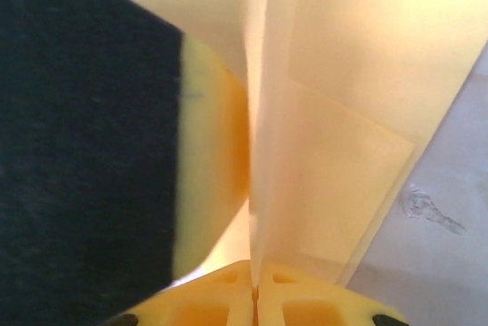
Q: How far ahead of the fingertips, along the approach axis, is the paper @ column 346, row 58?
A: 0.016 m
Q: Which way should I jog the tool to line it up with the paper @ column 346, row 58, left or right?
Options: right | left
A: right
